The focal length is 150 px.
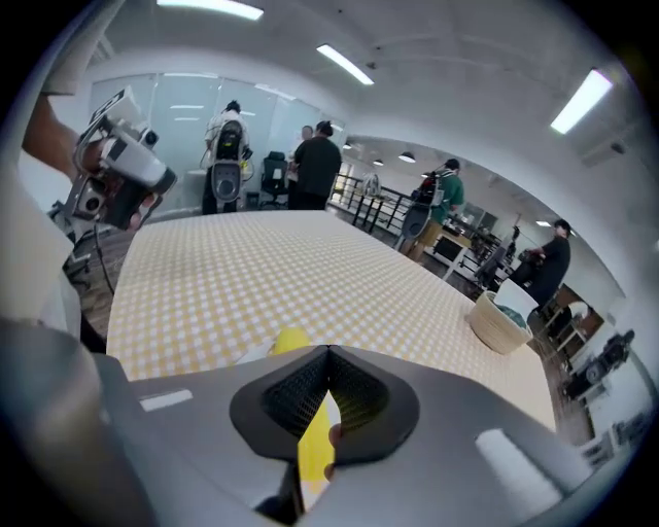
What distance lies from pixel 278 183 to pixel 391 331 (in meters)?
3.137

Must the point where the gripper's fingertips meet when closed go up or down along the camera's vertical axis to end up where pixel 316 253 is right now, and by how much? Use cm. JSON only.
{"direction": "up", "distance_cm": 8.6}

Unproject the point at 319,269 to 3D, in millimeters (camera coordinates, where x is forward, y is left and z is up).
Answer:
(361, 22, -7)

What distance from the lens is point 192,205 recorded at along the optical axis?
1856 mm

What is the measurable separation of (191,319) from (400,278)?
474 millimetres

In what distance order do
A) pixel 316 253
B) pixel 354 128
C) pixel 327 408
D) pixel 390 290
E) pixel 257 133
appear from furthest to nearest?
pixel 354 128
pixel 257 133
pixel 316 253
pixel 390 290
pixel 327 408

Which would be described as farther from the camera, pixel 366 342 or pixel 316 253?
pixel 316 253

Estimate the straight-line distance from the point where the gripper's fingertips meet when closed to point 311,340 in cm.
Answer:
11.4

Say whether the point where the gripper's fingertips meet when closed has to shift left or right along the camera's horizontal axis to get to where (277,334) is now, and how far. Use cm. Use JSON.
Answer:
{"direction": "left", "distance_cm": 6.6}

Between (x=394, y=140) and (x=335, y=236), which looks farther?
(x=394, y=140)

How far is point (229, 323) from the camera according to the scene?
19.0 cm

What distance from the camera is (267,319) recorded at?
216 millimetres

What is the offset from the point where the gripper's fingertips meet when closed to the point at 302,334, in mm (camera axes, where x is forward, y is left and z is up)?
(74, 26, -31)

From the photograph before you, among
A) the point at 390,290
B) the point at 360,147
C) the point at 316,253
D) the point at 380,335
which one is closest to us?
the point at 380,335

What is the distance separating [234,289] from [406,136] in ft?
13.641

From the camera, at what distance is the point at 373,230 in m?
3.521

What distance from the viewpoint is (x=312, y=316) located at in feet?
0.800

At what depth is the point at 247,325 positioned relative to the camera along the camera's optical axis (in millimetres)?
197

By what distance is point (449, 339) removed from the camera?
0.862 ft

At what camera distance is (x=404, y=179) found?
416.0cm

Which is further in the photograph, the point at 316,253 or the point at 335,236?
the point at 335,236

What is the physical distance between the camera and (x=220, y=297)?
219 mm

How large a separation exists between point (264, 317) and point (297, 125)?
12.774 ft

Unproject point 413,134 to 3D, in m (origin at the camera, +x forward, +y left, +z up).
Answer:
(2.485, -1.799, 2.828)

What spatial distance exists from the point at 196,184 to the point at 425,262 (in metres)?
4.072

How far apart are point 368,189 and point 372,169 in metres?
2.641

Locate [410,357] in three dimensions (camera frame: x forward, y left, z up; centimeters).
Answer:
(21.4, -13.2, -14.9)
